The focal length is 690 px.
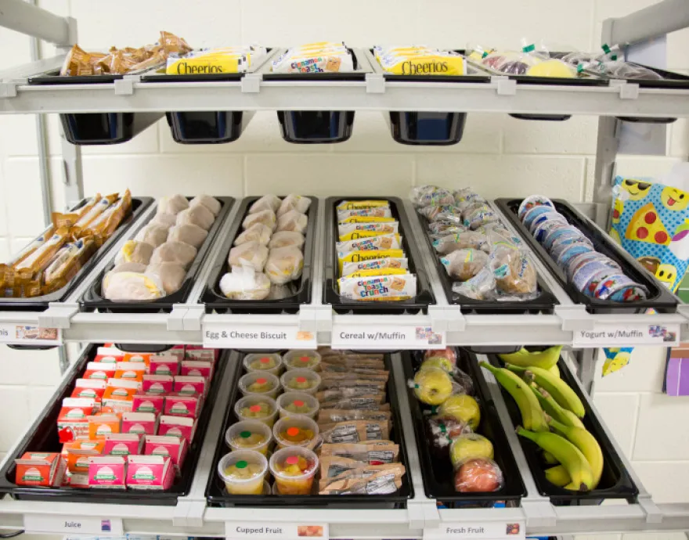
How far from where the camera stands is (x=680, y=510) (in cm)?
163

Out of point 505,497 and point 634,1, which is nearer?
point 505,497

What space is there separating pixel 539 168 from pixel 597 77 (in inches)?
37.9

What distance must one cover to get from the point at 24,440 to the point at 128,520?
386mm

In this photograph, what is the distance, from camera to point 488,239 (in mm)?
1787

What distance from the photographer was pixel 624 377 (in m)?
2.73

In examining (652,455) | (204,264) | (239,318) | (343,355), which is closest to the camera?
(239,318)

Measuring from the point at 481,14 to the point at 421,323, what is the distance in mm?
1292

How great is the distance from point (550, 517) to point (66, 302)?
1203 millimetres

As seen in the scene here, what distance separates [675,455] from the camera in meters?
2.86

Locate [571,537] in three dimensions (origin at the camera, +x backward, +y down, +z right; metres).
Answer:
(-2.10, 0.82, 0.69)

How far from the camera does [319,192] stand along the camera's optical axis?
96.6 inches

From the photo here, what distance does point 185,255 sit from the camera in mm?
1744

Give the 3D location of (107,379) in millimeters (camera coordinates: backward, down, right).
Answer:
(-1962, 315, -678)

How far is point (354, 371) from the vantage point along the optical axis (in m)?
2.06

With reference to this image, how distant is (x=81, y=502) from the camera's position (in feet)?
5.36

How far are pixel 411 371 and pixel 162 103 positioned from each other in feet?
3.65

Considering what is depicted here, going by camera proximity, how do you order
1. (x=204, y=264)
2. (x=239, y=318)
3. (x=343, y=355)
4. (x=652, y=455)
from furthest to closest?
1. (x=652, y=455)
2. (x=343, y=355)
3. (x=204, y=264)
4. (x=239, y=318)

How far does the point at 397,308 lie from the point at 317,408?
52cm

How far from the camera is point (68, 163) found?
85.5 inches

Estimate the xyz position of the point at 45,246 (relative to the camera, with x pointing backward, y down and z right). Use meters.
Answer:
(-1.74, -0.06, -0.76)

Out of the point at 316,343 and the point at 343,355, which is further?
the point at 343,355

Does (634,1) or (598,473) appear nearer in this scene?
(598,473)
